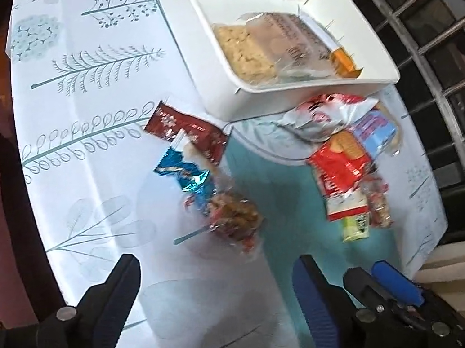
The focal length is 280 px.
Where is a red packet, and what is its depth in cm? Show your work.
Pixel: (166, 122)
Endpoints: (152, 115), (224, 149)
Size in pixels = √((224 - 152)² + (149 - 115)²) = 80 px
True size ≈ 8.5 cm
Depth = focal length × true size / size in pixels = 280 × 8.5 / 80 = 29.8 cm
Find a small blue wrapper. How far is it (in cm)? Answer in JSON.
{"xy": [373, 130], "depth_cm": 31.6}
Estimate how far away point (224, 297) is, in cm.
26.6
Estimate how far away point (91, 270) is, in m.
0.232
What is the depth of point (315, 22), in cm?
32.2
